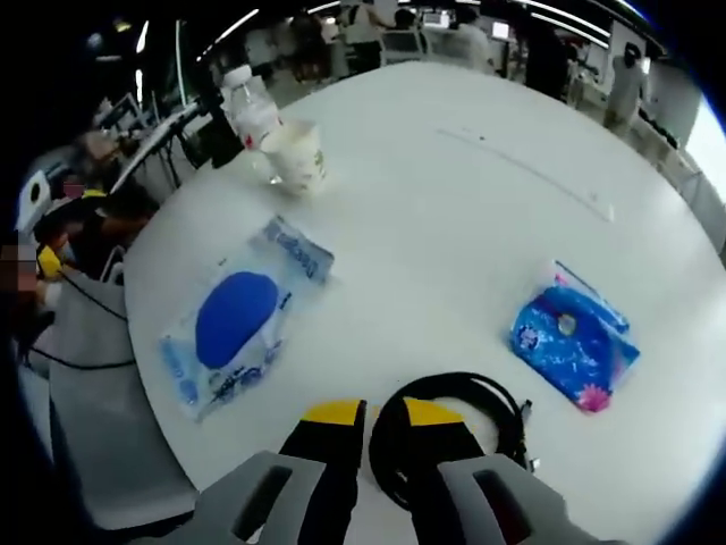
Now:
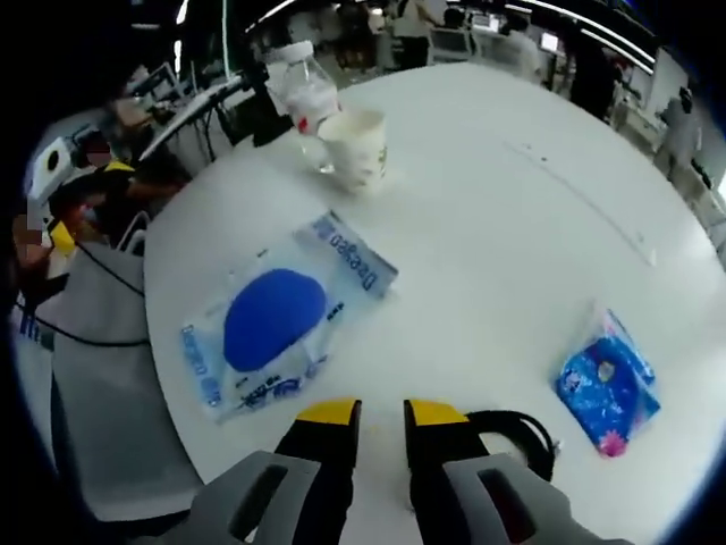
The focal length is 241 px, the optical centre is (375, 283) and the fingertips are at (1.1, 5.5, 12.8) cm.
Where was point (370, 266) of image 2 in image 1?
[310, 256]
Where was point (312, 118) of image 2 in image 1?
[255, 135]
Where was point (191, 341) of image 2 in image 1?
[169, 349]
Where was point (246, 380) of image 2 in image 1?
[217, 376]
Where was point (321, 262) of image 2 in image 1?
[272, 261]
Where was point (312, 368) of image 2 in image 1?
[270, 354]
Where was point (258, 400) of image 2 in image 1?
[227, 391]
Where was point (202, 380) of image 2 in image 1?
[180, 383]
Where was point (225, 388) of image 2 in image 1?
[200, 387]
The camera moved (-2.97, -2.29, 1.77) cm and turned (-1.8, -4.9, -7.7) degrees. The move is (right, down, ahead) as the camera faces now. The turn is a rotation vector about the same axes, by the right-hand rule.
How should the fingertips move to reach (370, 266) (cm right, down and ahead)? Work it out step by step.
Same point in image 1: (310, 256)
Lens distortion: small
Corrected for the turn = (310, 256) rotated by (1.8, 4.9, 7.7) degrees = (336, 242)
Shift in x = 336 − 370 = -34 px
Pixels from centre = 336 − 375 = -39 px
Depth = (focal length × move right − pixels from centre × move ahead) ÷ shift = (241 × (-2.97) − (-39) × 1.77) ÷ (-34) = (-715.77 − (-69.03)) ÷ (-34) = -646.74 ÷ (-34) = 19.0 cm
Right of the camera = (x − centre x) × depth ÷ focal length = (370 − 375) × 19.0 ÷ 241 = -0.4 cm
Down from the camera = (y − centre y) × depth ÷ focal length = (266 − 283) × 19.0 ÷ 241 = -1.3 cm
Offset = (right, down, depth) − fingertips = (-0.4, -1.3, 19.0) − (1.1, 5.5, 12.8) = (-1.5, -6.8, 6.2) cm
Between the fingers? no
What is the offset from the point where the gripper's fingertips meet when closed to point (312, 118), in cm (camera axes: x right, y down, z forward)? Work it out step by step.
Same point in image 1: (255, 135)
Lens distortion: too large to triangulate
Depth ≈ 20.9 cm
Right of the camera ≈ -6.8 cm
Down from the camera ≈ -17.8 cm
Offset = (right, down, depth) − fingertips = (-6.8, -17.8, 20.9) − (1.1, 5.5, 12.8) = (-7.9, -23.3, 8.1) cm
Between the fingers? no
